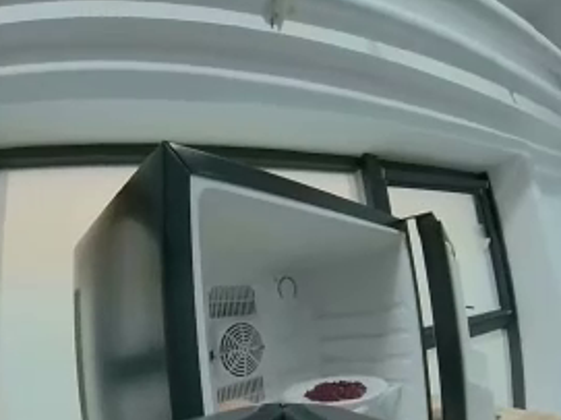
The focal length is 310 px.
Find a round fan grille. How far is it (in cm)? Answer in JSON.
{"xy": [239, 348], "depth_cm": 44.8}
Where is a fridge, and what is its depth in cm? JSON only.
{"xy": [230, 286], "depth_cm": 47.5}
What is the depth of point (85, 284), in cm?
35.4
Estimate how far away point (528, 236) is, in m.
1.489
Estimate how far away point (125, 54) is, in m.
0.880
